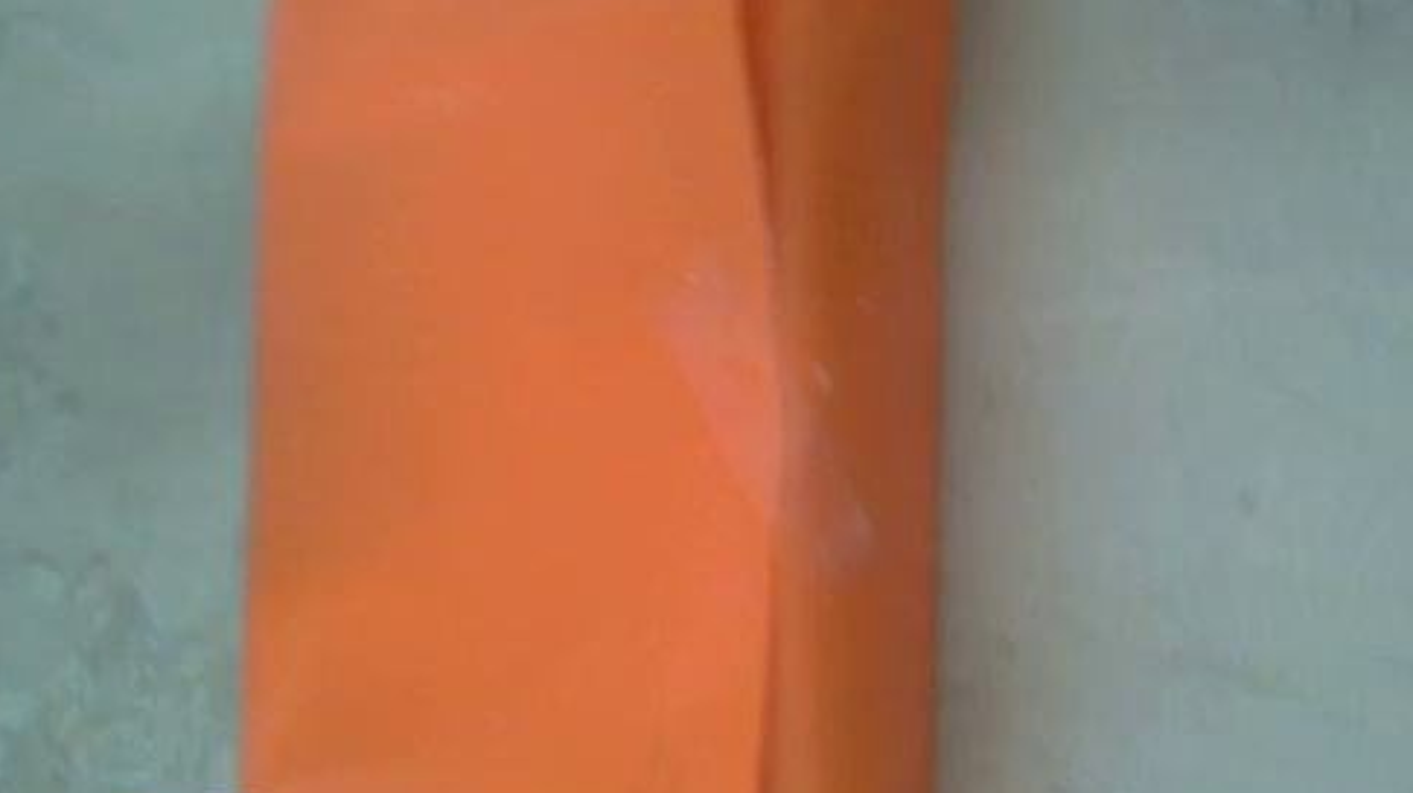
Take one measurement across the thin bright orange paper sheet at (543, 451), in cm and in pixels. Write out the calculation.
Physical span ≈ 15.8 cm
Edges: (255, 446), (934, 458)
Span in pixels = √((934 − 255)² + (458 − 446)²) = 679 px
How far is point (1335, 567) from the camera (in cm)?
22.3
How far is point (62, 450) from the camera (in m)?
0.436
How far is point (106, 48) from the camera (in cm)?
43.2
